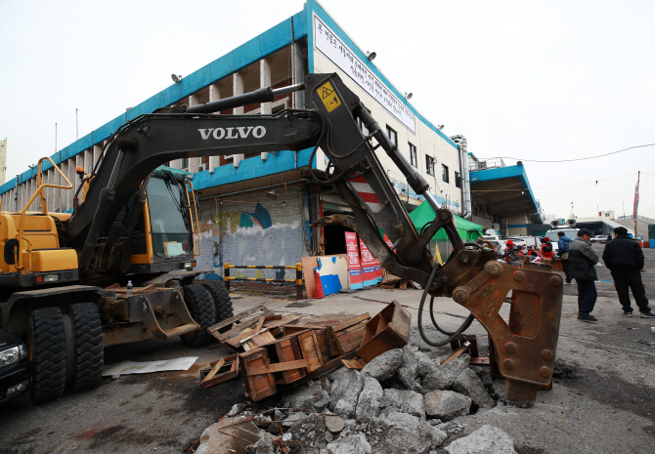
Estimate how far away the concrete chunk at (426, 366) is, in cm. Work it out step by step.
Edge pixels: (415, 351), (431, 372)
Physical size ≈ 29.0 cm
Apparent size = √((431 - 415)² + (372 - 351)²) = 26 px
Focal length ≈ 330 px
Depth = focal length × physical size / apparent size = 330 × 29.0 / 26 = 368.1 cm
